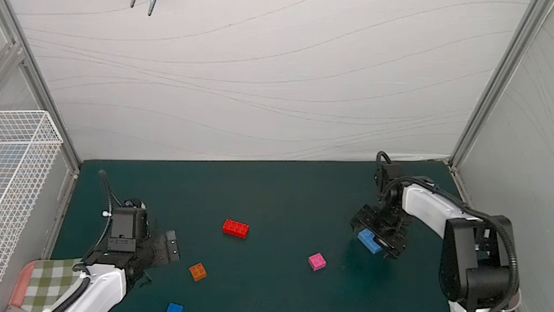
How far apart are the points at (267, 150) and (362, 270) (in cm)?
44.4
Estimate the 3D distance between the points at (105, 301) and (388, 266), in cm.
70.5
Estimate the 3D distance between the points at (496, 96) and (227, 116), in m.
0.725
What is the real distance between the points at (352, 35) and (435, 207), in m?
0.494
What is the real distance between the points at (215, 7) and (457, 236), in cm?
69.8
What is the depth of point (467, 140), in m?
1.190
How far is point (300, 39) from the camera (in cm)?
97.5
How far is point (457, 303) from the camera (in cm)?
61.7
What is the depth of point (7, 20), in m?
0.893
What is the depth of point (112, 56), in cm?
99.5
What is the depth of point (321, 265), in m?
0.993
